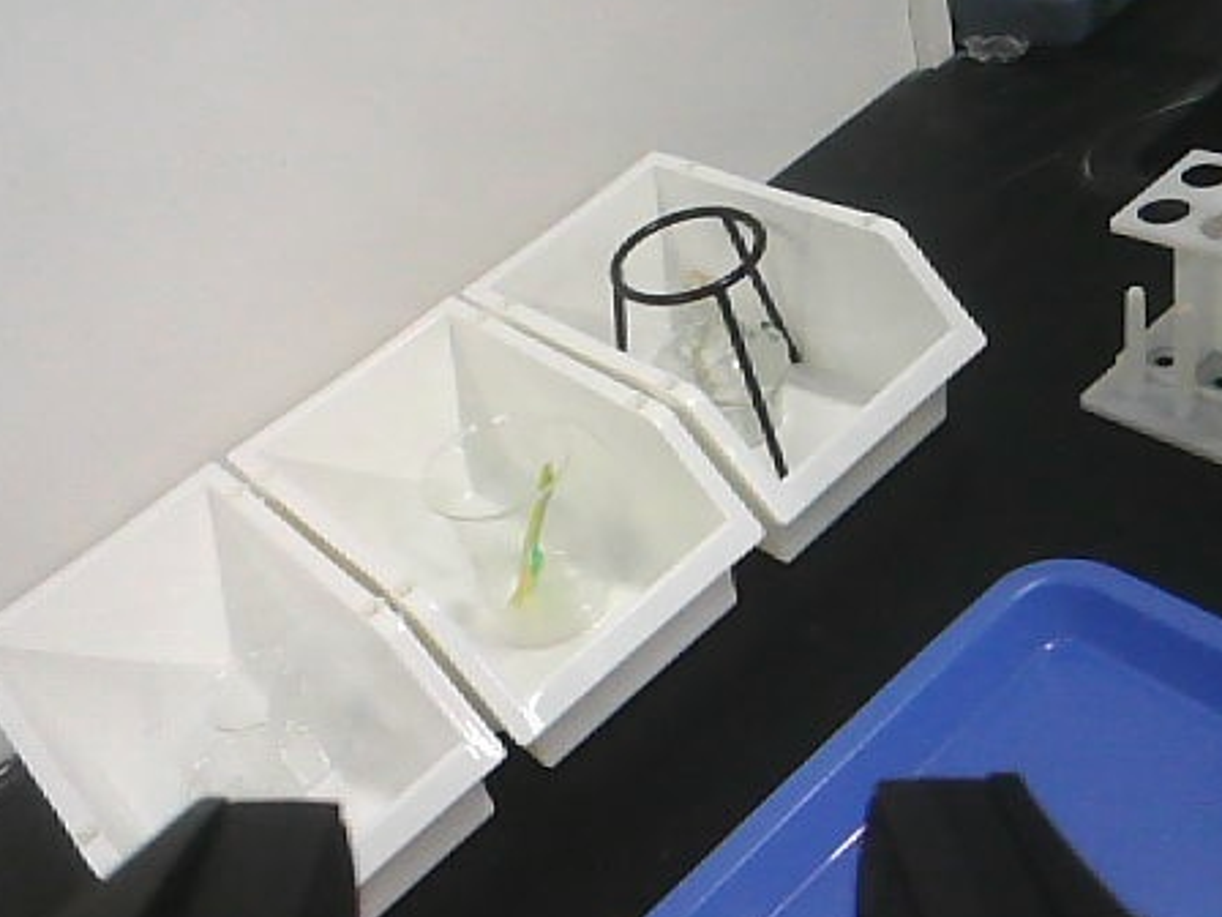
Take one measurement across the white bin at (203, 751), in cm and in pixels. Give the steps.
True span ≈ 15.4 cm
Edge pixels: (77, 841), (396, 617)
Span in pixels = √((396 - 77)² + (841 - 617)²) = 390 px
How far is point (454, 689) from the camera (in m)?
0.581
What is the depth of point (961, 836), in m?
0.109
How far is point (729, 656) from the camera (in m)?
0.655
